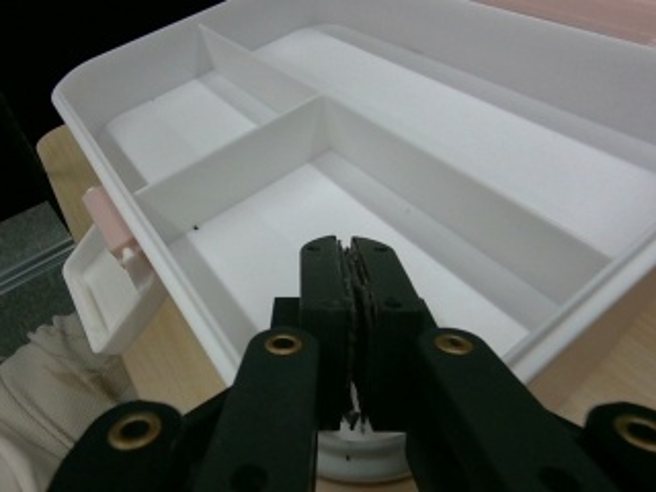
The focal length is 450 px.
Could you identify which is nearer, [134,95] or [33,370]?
[134,95]

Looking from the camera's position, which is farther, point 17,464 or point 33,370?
point 33,370

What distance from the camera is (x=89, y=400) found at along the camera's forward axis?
321 mm

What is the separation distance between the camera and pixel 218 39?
220 millimetres

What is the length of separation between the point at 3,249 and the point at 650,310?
150.1cm

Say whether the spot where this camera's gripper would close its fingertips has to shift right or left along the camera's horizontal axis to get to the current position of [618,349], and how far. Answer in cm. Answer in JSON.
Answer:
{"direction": "right", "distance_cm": 13.3}

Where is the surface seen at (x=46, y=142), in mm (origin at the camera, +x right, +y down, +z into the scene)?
(-274, -101, 416)

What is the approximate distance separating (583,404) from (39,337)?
392 mm

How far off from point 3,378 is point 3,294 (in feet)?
3.366

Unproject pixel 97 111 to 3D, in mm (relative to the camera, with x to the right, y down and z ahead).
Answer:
(-111, -65, 208)

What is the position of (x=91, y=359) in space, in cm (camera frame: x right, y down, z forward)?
(-19.1, 9.2, 34.9)

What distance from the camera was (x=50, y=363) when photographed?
0.344 m

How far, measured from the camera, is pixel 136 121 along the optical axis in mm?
214

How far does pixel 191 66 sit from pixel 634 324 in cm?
25.7

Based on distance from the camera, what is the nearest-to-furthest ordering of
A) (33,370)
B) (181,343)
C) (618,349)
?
(618,349) → (181,343) → (33,370)

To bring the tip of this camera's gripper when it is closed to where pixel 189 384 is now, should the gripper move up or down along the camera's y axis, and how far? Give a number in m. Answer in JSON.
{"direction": "down", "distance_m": 0.067}

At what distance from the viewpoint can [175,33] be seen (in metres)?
0.220

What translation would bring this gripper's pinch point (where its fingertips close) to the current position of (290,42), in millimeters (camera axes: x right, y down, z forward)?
(-25, -123, 140)

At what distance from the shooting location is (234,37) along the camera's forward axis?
24.0cm

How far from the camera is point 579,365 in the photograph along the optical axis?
0.695 ft

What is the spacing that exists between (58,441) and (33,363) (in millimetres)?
80

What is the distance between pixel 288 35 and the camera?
0.257 m

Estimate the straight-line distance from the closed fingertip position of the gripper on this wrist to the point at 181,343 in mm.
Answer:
170

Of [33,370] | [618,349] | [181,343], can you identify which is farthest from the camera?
[33,370]

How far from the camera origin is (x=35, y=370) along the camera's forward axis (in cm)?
34.0

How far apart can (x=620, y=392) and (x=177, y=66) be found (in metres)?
0.261
